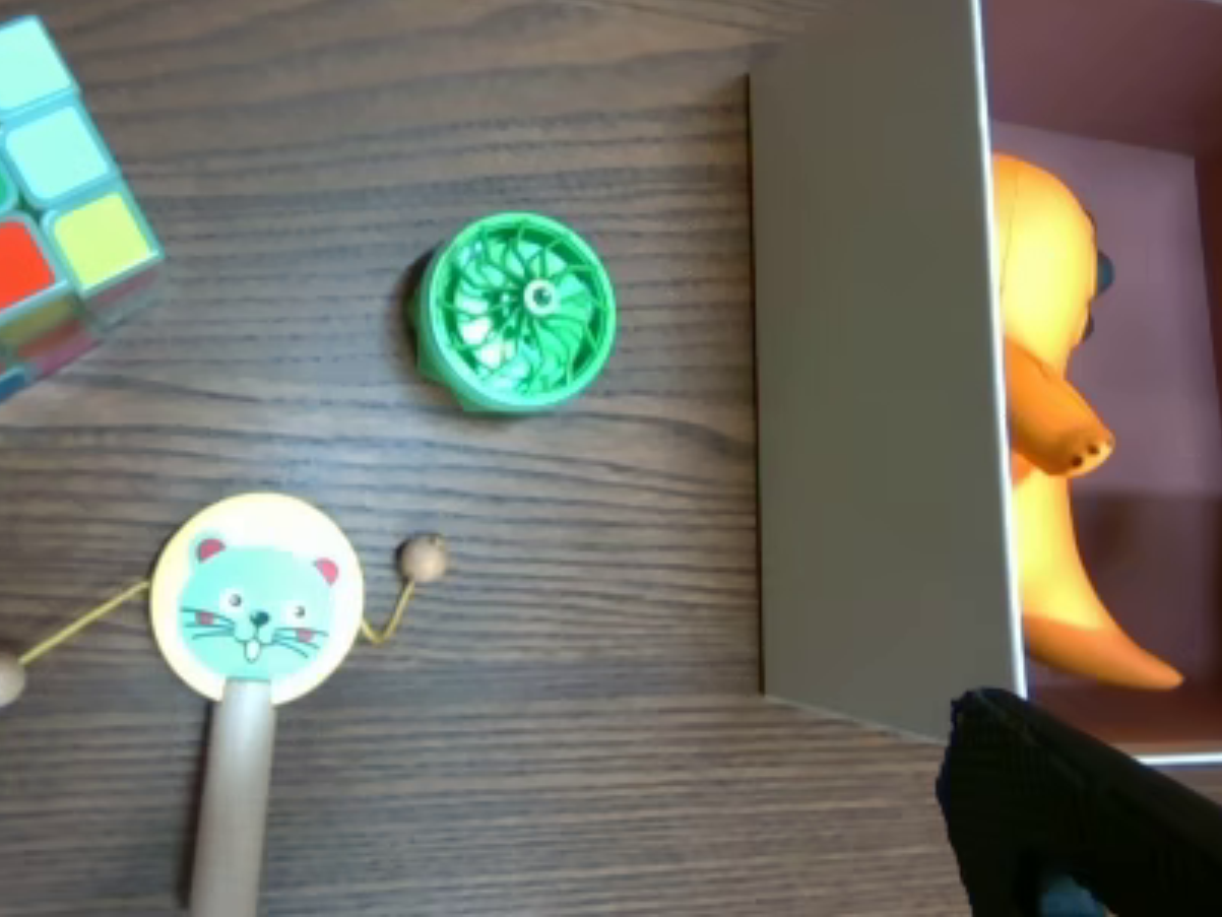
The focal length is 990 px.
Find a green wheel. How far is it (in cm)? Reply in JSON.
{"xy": [513, 309], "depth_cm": 25.3}
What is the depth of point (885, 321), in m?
0.240
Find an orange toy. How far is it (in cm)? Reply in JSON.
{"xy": [1049, 257], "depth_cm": 25.5}
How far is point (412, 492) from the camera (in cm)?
26.1
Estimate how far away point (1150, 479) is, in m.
0.331
